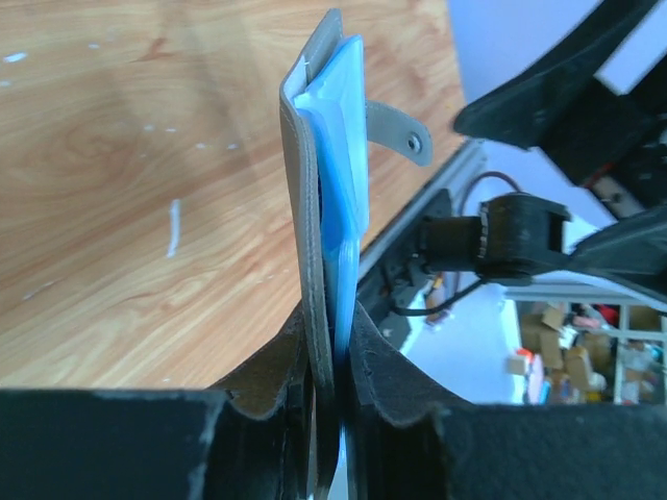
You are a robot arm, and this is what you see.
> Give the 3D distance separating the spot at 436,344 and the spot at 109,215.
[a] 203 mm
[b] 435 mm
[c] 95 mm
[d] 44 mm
[b] 435 mm
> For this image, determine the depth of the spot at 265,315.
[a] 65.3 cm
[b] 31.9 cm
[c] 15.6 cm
[b] 31.9 cm
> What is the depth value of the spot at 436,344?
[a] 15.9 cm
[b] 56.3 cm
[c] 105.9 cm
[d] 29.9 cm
[b] 56.3 cm
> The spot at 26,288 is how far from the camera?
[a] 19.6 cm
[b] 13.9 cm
[a] 19.6 cm
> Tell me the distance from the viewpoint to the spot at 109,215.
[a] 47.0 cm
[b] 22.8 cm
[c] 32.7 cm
[b] 22.8 cm
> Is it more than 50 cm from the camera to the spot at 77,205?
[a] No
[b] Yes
[a] No
